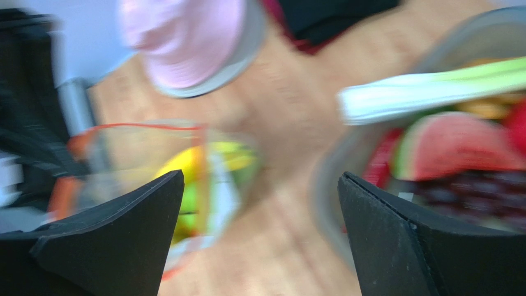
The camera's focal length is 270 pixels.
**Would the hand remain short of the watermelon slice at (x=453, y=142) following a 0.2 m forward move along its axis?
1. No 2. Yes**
1

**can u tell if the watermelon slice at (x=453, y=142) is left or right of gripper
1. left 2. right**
2

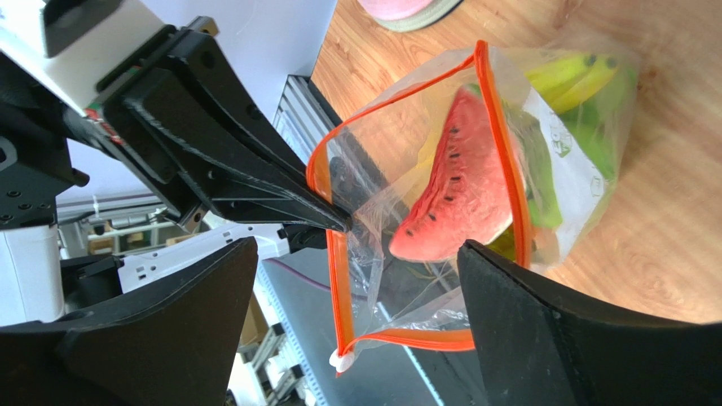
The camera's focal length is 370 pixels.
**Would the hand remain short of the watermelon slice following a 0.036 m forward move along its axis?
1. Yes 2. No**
1

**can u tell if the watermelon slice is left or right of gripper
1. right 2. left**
1

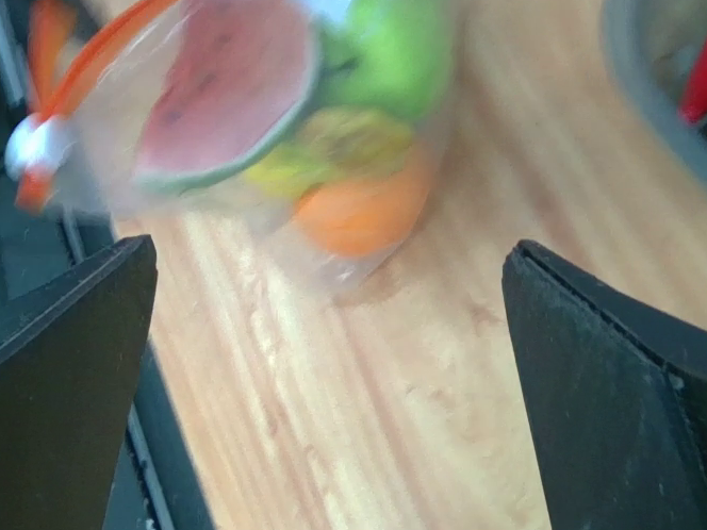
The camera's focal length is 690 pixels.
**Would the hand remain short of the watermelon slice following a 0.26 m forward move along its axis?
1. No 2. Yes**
1

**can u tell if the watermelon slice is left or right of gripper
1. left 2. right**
1

